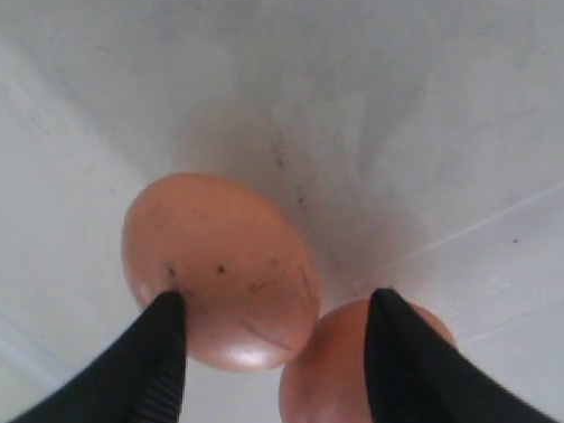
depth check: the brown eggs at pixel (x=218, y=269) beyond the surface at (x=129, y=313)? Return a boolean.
False
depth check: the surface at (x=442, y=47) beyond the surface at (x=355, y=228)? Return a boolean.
False
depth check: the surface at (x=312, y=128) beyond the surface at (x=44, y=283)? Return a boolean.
False
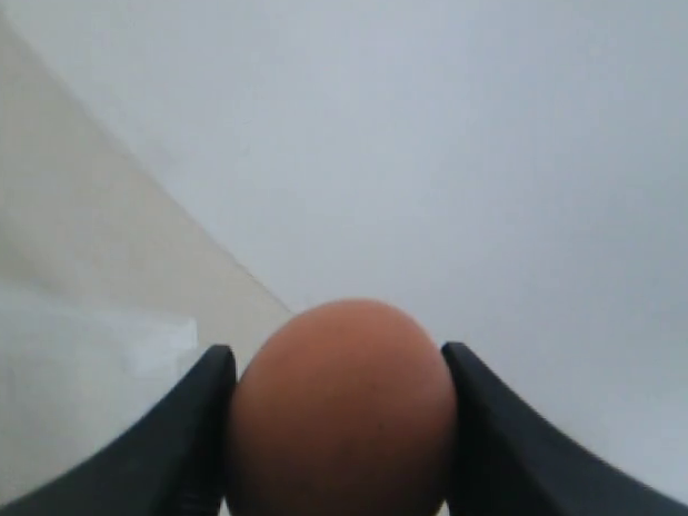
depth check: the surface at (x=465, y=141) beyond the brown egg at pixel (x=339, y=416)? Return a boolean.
True
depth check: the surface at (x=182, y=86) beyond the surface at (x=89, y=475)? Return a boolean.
True
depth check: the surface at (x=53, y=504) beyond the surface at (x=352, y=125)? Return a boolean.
False
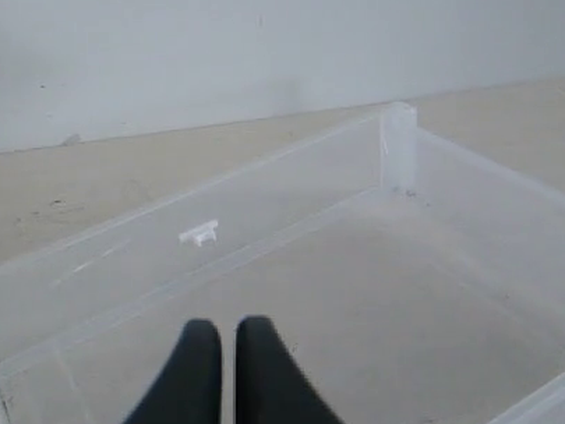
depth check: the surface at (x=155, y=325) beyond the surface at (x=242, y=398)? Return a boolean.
True
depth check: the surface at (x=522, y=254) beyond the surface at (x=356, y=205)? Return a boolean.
False
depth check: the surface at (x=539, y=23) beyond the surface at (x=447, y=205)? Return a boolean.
True
